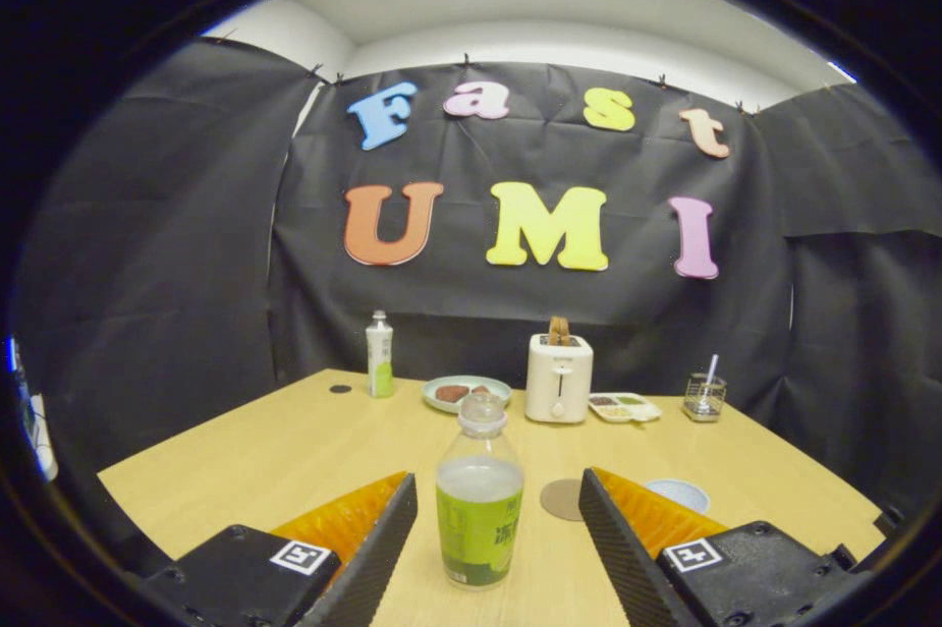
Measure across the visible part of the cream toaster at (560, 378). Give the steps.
Physical span ≈ 12.2 cm
Edge pixels: (526, 376), (590, 380)
Span in the image = √((590 − 526)² + (380 − 376)²) = 64 px
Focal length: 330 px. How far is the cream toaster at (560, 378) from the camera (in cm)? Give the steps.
Distance from the camera = focal length × physical span ÷ span in the image = 330 × 12.2 ÷ 64 = 62.9 cm
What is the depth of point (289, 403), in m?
0.580
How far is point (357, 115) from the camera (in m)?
0.818
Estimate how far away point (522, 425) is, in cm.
59.7
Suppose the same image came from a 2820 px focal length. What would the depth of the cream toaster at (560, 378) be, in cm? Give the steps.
Distance from the camera = focal length × physical span ÷ span in the image = 2820 × 12.2 ÷ 64 = 537.6 cm
